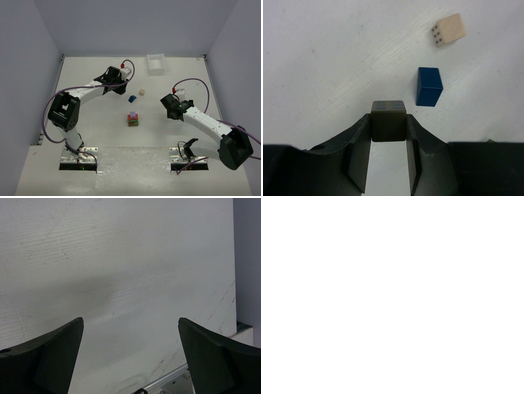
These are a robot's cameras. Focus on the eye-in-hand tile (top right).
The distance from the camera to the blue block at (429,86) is 20.6 centimeters.
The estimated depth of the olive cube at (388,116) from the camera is 14.0 centimeters.
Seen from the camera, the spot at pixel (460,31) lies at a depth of 19.9 centimeters.
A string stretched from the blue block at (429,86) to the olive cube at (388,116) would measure 8.8 centimeters.
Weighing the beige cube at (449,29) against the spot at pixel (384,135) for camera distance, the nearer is the spot at pixel (384,135).
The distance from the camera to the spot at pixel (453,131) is 24.5 centimeters.
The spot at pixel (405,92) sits 23.4 centimeters from the camera.
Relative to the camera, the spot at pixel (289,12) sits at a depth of 21.0 centimeters.
